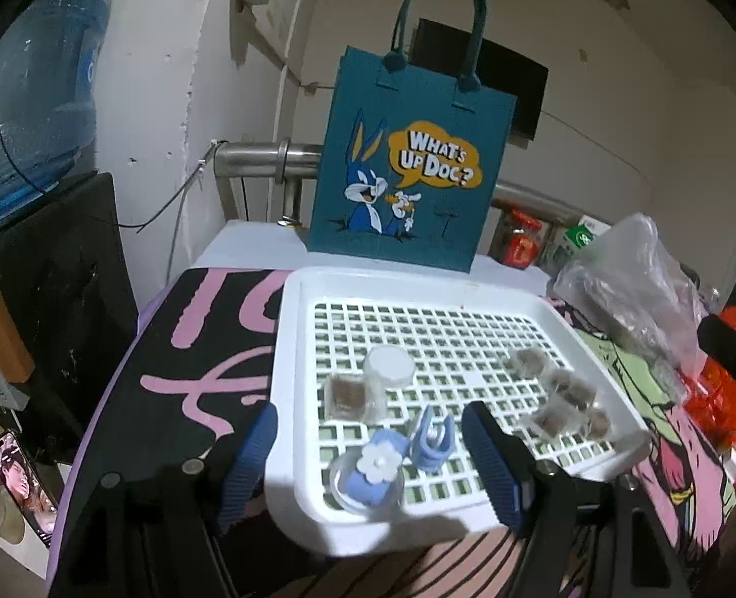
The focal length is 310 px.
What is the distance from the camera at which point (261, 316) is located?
0.28 m

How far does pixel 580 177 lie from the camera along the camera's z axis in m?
1.58

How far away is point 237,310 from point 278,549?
0.722 ft

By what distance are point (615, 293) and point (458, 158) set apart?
0.33 meters

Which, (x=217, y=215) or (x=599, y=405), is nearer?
(x=599, y=405)

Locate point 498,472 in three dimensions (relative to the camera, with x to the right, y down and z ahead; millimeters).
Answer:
(38, 49, 73)

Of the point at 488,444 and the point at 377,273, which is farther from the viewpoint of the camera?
the point at 377,273

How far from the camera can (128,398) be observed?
0.17 metres

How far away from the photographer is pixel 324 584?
0.11 m

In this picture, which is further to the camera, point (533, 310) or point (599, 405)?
point (533, 310)

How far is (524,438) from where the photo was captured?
19.7 cm

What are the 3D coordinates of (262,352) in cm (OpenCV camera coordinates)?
(-8.8, 4.3, 24.4)

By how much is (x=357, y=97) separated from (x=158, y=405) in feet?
1.31

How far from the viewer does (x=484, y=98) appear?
0.36 m

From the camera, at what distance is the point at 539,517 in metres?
0.05

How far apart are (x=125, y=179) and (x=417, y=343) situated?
42.9 cm

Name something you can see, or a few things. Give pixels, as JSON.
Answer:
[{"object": "round clear lid", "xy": [389, 367]}]

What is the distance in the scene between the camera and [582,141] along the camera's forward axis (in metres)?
1.45
